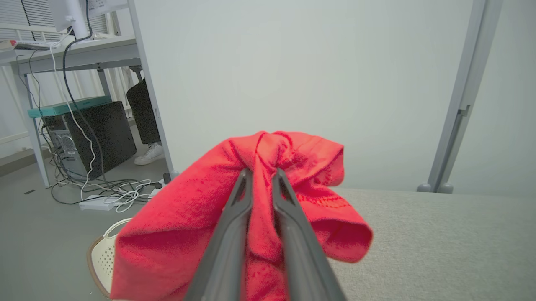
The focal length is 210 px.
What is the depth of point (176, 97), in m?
0.746
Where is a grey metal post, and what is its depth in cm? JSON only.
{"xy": [453, 122], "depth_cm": 60.0}
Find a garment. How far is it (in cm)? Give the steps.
Pixel: (138, 98)
Endpoints: (135, 85), (150, 143)
Span in the image = √((150 - 135)² + (143 - 85)²) = 60 px
Physical span ≈ 44.8 cm
Distance = focal length · physical span / span in the image = 210 · 44.8 / 60 = 156.8 cm
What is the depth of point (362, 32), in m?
0.555
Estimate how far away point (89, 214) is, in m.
1.062
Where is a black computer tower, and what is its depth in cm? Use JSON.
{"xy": [105, 116], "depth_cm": 150.9}
